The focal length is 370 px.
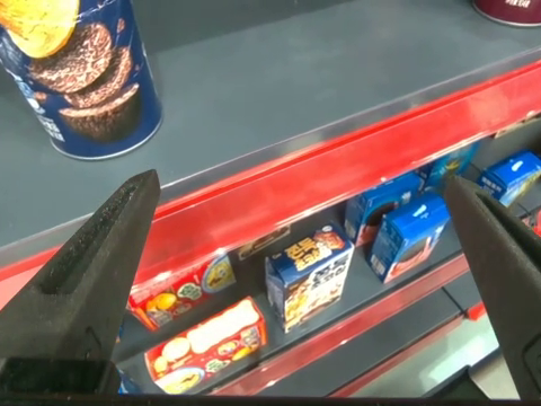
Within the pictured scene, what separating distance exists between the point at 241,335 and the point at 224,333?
2.8 cm

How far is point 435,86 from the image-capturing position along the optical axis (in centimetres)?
25.4

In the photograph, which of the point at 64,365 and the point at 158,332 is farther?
the point at 158,332

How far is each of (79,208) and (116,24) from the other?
0.302ft

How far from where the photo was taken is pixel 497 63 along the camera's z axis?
273mm

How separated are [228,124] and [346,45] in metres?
0.127

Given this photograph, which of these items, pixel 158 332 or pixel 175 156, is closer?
pixel 175 156

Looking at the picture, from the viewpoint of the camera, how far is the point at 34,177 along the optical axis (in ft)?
0.669

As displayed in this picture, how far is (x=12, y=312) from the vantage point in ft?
0.243

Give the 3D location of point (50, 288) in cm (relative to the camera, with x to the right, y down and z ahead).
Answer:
(-4.9, 1.9, 8.2)

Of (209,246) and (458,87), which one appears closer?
(209,246)

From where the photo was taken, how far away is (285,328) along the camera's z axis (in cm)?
54.4

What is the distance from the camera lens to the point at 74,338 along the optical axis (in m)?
0.075

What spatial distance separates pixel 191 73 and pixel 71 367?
228 mm

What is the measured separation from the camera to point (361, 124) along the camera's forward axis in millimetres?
237

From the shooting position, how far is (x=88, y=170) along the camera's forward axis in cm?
20.7

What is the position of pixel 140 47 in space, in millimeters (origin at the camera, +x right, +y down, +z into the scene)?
(-68, -81, 194)

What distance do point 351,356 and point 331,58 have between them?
2.048ft

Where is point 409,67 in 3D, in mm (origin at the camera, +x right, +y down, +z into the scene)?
(102, -100, 269)

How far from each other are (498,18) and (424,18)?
62 mm

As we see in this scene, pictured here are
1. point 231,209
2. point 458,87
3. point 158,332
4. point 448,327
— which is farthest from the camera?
point 448,327

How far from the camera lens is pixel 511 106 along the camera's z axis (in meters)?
0.284

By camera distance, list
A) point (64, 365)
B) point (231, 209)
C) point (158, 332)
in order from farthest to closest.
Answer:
point (158, 332) → point (231, 209) → point (64, 365)
